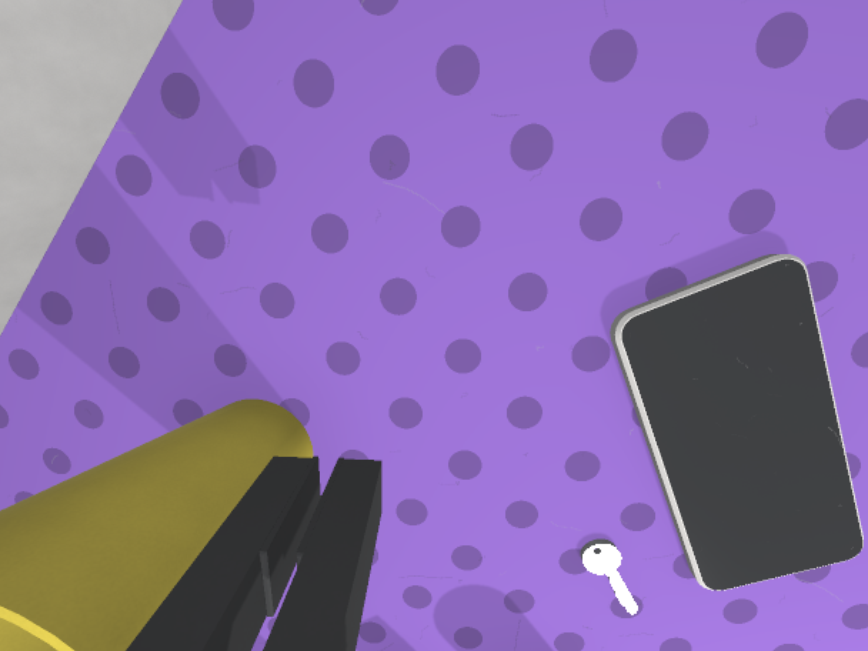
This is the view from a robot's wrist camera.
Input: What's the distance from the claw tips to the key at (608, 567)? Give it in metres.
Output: The key at (608, 567) sits 0.17 metres from the gripper's fingertips.
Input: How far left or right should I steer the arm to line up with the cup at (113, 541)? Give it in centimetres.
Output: In the left-right direction, the cup at (113, 541) is displaced from the claw by 5 centimetres to the left.
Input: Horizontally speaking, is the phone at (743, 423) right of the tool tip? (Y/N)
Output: Y.
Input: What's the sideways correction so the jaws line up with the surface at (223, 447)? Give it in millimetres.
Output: I need to move sideways to line up with the surface at (223, 447), and the move is 49 millimetres to the left.
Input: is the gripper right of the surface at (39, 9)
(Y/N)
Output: Y.
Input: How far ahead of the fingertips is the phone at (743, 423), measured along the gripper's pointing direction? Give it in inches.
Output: Ignoring sideways offset, the phone at (743, 423) is ahead of the fingertips along the approach axis by 2 inches.
